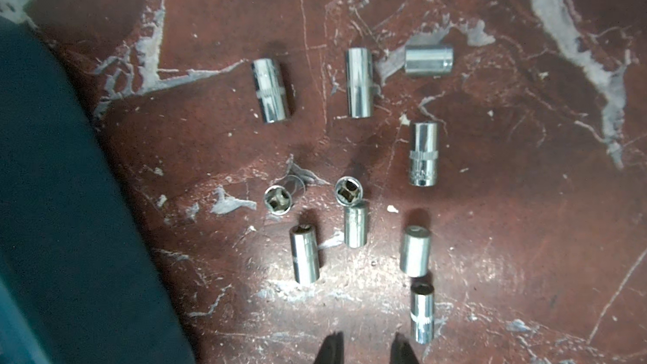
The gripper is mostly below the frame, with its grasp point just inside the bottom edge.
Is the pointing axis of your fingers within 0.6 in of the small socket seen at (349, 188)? no
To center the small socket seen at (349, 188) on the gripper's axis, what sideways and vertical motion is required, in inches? Move the gripper 0.3 in to the left and 1.2 in up.
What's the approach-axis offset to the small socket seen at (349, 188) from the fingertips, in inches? Roughly 1.8 in ahead of the tips.
